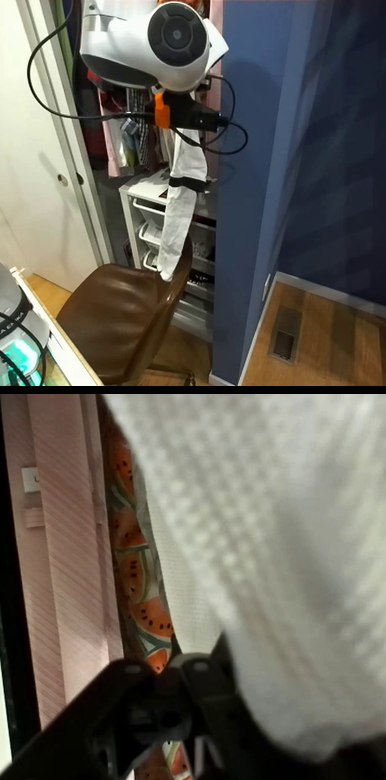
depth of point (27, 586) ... 28.4 centimetres.
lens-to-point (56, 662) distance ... 28.2 centimetres.
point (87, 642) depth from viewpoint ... 28.2 centimetres.
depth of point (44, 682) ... 28.3 centimetres.
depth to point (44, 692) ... 28.3 centimetres.
